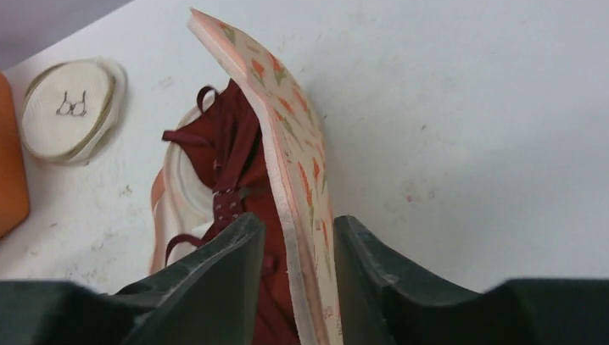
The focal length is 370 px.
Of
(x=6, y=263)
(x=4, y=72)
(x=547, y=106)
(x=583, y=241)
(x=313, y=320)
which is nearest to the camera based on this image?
(x=313, y=320)

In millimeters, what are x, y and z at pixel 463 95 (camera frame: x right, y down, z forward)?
(157, -76, 362)

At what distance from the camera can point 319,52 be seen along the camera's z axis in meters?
0.441

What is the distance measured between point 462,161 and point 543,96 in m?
0.095

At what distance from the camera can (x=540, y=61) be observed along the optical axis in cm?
34.9

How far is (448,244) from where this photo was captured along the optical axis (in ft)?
1.048

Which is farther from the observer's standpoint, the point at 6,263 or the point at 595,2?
the point at 6,263

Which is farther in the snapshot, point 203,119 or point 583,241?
point 203,119

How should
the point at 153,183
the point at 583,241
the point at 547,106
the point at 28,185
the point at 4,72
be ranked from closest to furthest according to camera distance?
1. the point at 583,241
2. the point at 547,106
3. the point at 153,183
4. the point at 28,185
5. the point at 4,72

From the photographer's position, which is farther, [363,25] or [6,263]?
[6,263]

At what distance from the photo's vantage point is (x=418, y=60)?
39.3 cm

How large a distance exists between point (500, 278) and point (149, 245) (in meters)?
0.364

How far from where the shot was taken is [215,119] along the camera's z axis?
1.354ft

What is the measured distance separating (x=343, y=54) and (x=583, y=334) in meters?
0.425

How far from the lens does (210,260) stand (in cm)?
9.2

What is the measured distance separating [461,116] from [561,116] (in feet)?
0.272

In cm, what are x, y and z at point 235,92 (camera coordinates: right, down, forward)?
(-7.6, -8.8, 40.7)

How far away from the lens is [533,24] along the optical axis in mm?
364

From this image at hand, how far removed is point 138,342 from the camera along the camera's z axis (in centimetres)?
4.8

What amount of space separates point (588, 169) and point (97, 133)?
0.549 meters

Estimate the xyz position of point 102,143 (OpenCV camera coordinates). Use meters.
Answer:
(-0.283, -0.040, 0.513)

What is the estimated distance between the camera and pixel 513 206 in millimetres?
312

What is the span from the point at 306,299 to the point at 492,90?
12.40 inches
